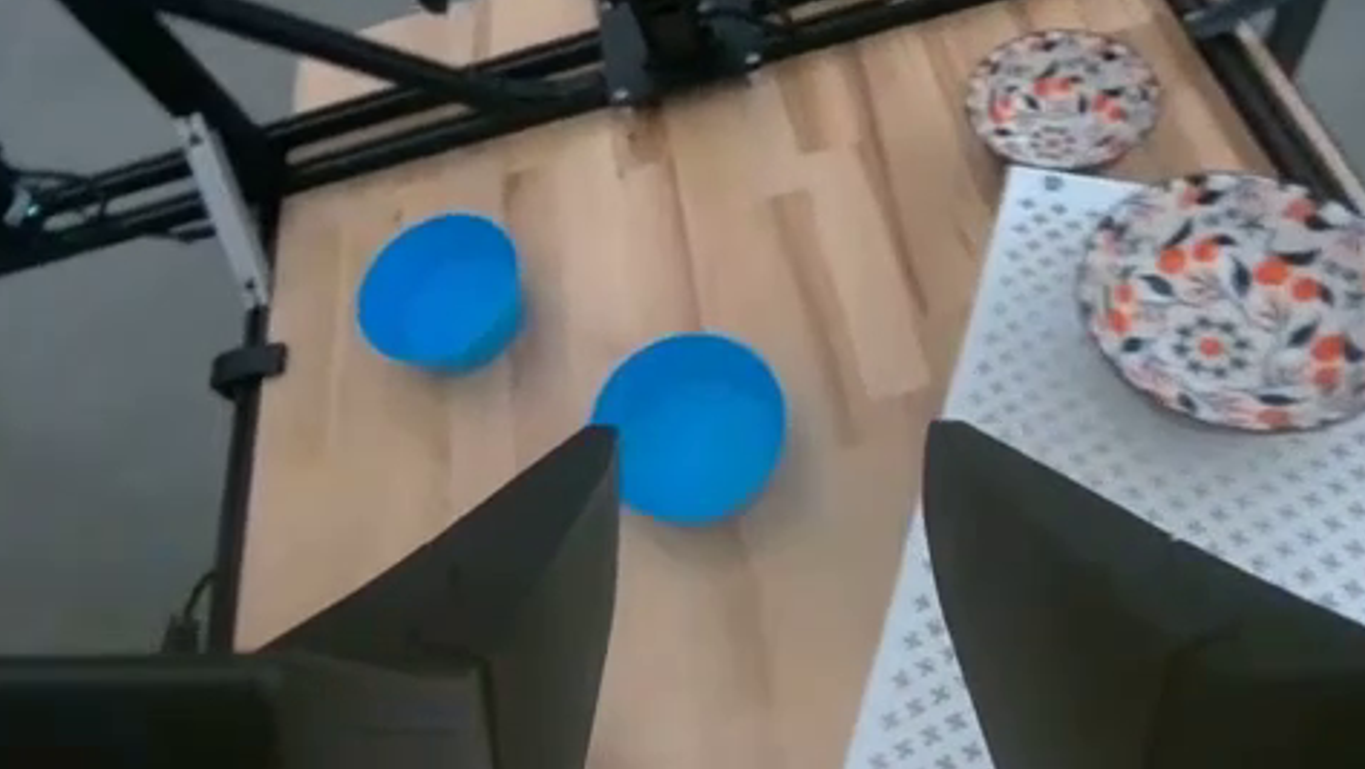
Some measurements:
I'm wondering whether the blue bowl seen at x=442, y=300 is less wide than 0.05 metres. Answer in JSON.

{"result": false}

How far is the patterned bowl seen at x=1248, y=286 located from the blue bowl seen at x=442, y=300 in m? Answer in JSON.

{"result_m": 0.514}

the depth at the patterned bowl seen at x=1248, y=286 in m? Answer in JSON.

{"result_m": 0.386}

